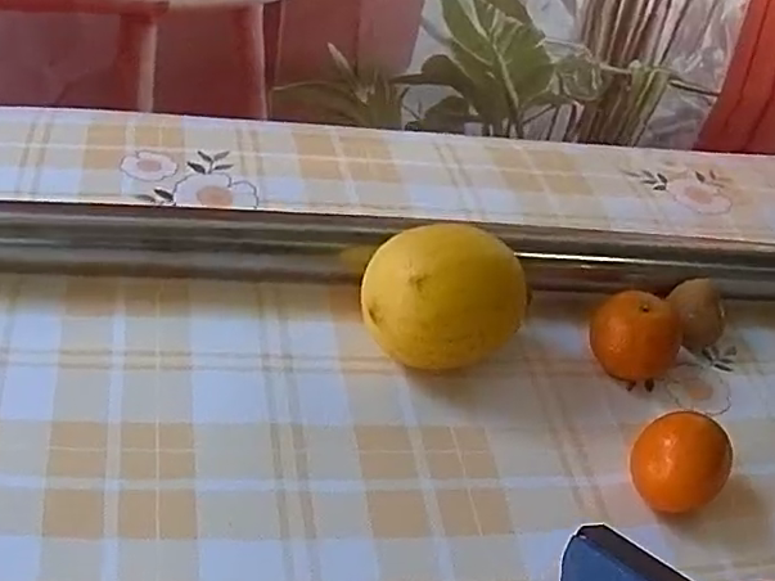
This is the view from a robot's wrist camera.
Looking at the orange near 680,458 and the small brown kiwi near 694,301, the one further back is the small brown kiwi.
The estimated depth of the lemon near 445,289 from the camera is 33.2 centimeters.
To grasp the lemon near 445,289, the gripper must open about 6.1 centimeters.
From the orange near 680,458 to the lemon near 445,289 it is 10.1 centimeters.
